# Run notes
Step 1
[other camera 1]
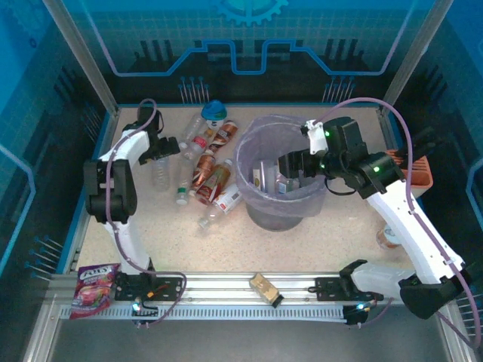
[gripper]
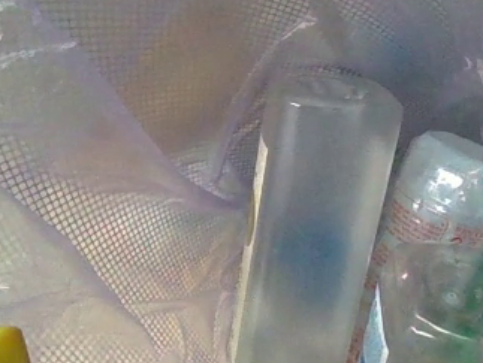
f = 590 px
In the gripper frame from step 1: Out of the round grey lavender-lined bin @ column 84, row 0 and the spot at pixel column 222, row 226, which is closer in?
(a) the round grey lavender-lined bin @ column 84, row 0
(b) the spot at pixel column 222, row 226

a

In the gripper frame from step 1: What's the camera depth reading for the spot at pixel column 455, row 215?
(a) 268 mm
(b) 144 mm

a

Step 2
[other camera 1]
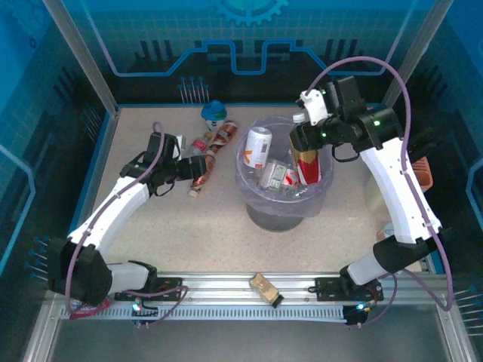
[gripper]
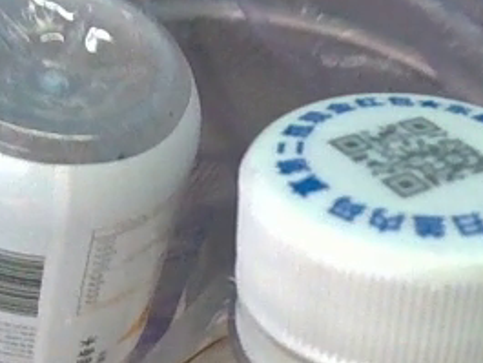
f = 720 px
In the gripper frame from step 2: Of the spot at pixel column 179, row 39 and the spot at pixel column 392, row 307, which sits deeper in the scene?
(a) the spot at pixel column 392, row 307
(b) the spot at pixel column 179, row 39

b

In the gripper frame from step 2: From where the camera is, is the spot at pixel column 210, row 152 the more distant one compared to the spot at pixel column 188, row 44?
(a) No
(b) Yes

b

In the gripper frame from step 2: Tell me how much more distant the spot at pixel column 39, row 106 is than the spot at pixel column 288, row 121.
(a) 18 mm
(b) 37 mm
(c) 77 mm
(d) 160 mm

c

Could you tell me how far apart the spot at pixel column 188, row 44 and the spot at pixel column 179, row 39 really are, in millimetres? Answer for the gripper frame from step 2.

3 mm

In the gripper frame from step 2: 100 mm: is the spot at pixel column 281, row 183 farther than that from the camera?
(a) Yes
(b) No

b

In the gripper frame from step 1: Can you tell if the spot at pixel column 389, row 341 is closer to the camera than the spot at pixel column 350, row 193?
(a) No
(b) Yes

b

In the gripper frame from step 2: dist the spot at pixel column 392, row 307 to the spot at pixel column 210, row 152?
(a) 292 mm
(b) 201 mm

b

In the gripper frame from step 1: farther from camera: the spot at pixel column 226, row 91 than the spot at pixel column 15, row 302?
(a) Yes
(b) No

a

